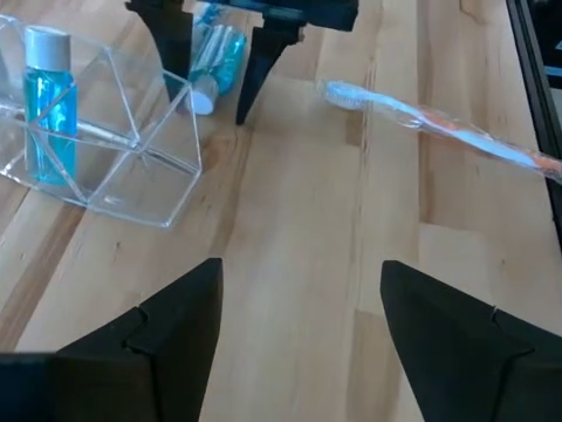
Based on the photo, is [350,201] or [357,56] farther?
[357,56]

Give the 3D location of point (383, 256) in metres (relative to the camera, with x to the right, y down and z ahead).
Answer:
(0.067, 0.029, 0.251)

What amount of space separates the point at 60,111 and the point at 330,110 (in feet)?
0.65

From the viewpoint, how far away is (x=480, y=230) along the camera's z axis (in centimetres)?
26.7

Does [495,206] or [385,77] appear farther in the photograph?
[385,77]

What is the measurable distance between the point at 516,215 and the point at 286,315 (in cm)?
18.3

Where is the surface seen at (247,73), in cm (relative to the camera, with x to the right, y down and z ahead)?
(-2.5, -10.1, 27.8)

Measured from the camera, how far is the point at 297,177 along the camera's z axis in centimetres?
27.7

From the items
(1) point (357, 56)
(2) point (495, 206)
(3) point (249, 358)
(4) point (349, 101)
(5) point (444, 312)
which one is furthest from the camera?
(1) point (357, 56)

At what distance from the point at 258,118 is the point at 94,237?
0.496 ft

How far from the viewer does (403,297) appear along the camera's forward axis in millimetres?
88

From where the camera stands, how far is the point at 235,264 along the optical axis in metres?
0.24

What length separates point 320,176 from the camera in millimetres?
280

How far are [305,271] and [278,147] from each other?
0.10 metres

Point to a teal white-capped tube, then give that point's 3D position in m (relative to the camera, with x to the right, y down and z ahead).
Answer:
(47, 99), at (-0.139, -0.066, 0.218)

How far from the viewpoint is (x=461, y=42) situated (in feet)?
1.24

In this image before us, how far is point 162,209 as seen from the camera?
0.834 ft

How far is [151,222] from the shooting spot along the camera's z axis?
249 mm
